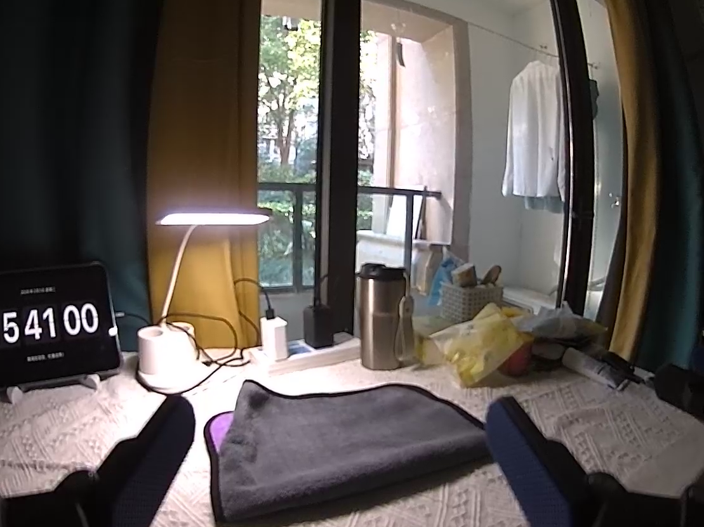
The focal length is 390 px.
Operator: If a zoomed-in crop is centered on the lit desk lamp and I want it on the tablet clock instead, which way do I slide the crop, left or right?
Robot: left
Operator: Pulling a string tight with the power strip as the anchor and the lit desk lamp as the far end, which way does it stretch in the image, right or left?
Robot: left
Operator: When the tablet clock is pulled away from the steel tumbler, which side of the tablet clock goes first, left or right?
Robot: left
